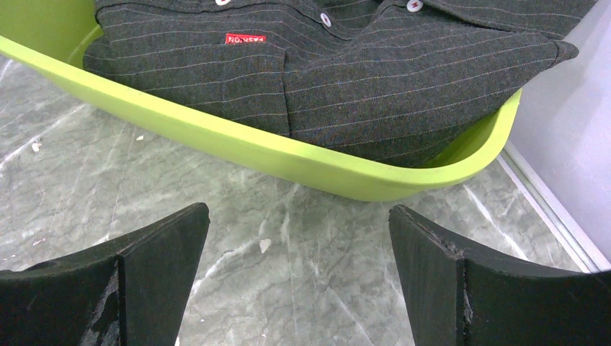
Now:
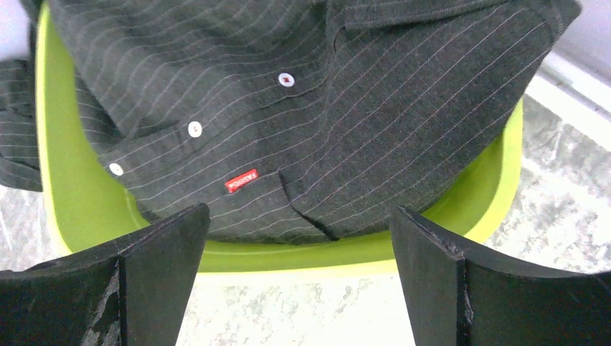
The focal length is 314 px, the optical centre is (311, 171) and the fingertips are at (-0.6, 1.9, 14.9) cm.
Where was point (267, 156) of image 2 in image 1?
[282, 37]
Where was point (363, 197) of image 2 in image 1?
[356, 103]
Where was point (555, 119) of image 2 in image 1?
[513, 186]
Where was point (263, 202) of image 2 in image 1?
[255, 60]
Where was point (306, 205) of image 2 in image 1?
[297, 82]
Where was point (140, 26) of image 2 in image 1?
out of view
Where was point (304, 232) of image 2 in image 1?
[267, 125]
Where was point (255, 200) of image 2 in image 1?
[247, 57]
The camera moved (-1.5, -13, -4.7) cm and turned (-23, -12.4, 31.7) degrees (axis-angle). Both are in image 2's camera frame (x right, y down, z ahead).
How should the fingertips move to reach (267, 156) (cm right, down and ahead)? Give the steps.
Match in image 1: (282, 37)
Lens distortion: small
With the camera's turn undone = (282, 37) rotated by (23, 12.4, -31.7) degrees = (225, -110)
Parallax in y = -110 − 156 = -266 px
Pixels from centre = -110 − 171 = -281 px
Depth = (focal length × move down − pixels from centre × move ahead) / parallax = (314 × (-13) − (-281) × (-4.7)) / (-266) = (-4082 − 1320.7) / (-266) = -5402.7 / (-266) = 20.3 cm
Right of the camera = (x − centre x) × depth / focal length = (267 − 311) × 20.3 / 314 = -2.8 cm
Down from the camera = (y − centre y) × depth / focal length = (156 − 171) × 20.3 / 314 = -1.0 cm
From the fingertips = (right, down, depth) − fingertips = (-2.8, -1.0, 20.3) − (-0.6, 1.9, 14.9) = (-2.2, -2.9, 5.4) cm
Between the fingers? no
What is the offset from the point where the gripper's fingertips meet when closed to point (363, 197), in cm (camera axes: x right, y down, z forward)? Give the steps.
Match in image 1: (356, 103)
Lens distortion: small
With the camera's turn undone = (356, 103) rotated by (23, 12.4, -31.7) degrees = (348, -92)
Parallax in y = -92 − 197 = -289 px
Pixels from centre = -92 − 171 = -263 px
Depth = (focal length × move down − pixels from centre × move ahead) / parallax = (314 × (-13) − (-263) × (-4.7)) / (-289) = (-4082 − 1236.1) / (-289) = -5318.1 / (-289) = 18.4 cm
Right of the camera = (x − centre x) × depth / focal length = (363 − 311) × 18.4 / 314 = 3.0 cm
Down from the camera = (y − centre y) × depth / focal length = (197 − 171) × 18.4 / 314 = 1.5 cm
From the fingertips = (right, down, depth) − fingertips = (3.0, 1.5, 18.4) − (-0.6, 1.9, 14.9) = (3.6, -0.4, 3.5) cm
Between the fingers? no
